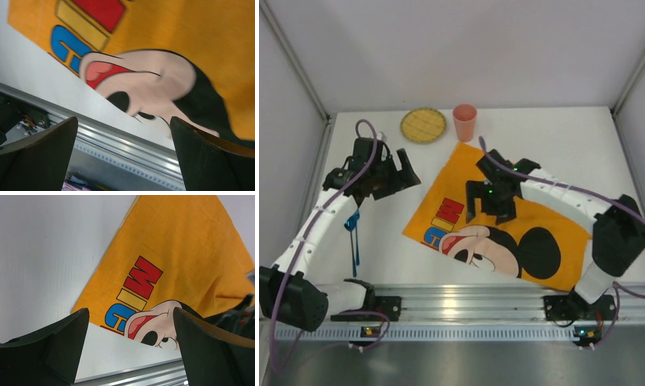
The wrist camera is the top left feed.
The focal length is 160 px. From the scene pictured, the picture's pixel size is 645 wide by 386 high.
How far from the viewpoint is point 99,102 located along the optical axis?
0.923 ft

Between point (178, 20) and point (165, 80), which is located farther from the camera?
point (165, 80)

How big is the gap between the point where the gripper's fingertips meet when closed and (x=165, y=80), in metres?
0.086

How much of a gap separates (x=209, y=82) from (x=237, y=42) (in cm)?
4.8

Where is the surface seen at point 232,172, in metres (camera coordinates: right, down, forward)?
(0.043, 0.030, 0.062)

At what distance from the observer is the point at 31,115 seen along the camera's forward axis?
1.282ft

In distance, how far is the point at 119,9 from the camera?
16.7 centimetres

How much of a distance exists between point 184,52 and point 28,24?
0.219 metres

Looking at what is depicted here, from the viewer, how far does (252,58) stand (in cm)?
15.2

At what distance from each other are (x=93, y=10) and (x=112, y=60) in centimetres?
6.3

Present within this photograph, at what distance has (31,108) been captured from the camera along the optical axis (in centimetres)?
36.8

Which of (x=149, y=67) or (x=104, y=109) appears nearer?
(x=149, y=67)

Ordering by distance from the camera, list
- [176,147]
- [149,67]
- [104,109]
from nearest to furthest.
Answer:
1. [176,147]
2. [149,67]
3. [104,109]

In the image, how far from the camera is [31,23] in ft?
0.726

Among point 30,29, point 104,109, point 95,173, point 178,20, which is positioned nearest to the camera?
point 178,20

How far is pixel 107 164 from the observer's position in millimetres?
433

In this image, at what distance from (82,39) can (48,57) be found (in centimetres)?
8.3

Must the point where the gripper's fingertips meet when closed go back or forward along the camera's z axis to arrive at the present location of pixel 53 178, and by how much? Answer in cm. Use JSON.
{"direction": "back", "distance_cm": 5.0}

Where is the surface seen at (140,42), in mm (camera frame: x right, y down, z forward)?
(15, -64, 182)

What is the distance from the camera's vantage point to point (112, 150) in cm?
37.7

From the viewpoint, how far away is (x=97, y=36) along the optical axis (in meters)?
0.197

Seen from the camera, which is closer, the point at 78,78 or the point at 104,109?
the point at 78,78

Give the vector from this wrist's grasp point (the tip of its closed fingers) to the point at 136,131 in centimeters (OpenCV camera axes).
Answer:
(2.0, 4.5, 14.7)

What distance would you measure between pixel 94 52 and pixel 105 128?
175 mm

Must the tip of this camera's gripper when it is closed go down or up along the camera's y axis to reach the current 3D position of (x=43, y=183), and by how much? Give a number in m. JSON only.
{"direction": "down", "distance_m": 0.029}

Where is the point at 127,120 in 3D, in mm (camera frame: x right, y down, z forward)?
(0, 43, 285)

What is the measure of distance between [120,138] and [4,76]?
0.946 ft
